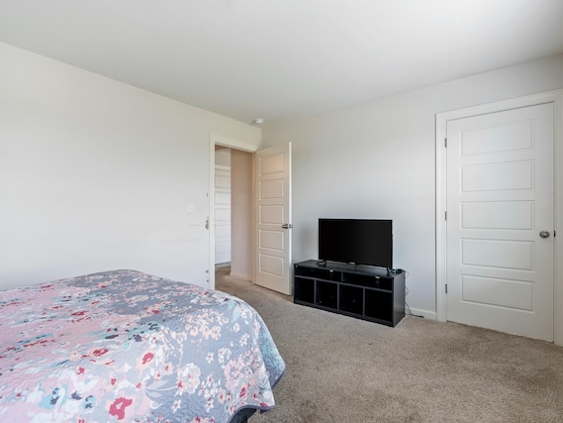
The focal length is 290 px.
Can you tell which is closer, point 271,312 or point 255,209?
point 271,312

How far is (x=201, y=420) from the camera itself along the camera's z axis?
3.56ft

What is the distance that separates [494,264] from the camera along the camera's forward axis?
8.88 ft

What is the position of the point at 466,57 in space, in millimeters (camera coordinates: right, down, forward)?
(1559, -1293, 2457)

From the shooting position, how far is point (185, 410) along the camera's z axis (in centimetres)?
105

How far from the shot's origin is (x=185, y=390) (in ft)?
3.50

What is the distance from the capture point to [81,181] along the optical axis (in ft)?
8.83

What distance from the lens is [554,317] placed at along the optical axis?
2.42m

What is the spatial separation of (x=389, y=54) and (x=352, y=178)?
146 centimetres

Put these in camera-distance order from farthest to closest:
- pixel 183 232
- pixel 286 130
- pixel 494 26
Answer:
pixel 286 130 > pixel 183 232 > pixel 494 26

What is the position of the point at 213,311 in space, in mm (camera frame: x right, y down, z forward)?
(-302, 443, 1310)

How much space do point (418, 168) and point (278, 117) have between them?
198cm

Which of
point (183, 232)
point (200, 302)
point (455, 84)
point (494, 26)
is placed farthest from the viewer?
point (183, 232)

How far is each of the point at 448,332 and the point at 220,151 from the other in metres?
5.11

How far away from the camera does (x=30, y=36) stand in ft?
7.22

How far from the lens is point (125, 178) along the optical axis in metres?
3.00

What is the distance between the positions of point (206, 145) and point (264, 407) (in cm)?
311

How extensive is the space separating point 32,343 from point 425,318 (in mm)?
3194

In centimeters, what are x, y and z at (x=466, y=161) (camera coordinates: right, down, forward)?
(179, -48, 282)

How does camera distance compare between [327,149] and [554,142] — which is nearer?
[554,142]

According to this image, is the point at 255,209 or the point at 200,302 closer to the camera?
the point at 200,302

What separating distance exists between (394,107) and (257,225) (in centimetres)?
240

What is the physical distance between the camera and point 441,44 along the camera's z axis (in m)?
2.26
